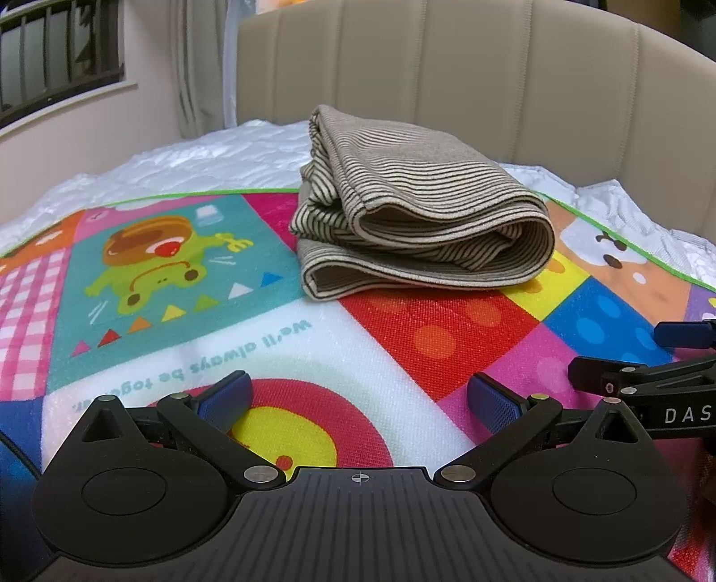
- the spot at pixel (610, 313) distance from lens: 7.6 in
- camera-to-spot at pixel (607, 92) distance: 13.1 in
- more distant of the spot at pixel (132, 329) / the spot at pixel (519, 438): the spot at pixel (132, 329)
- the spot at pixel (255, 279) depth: 8.3 in
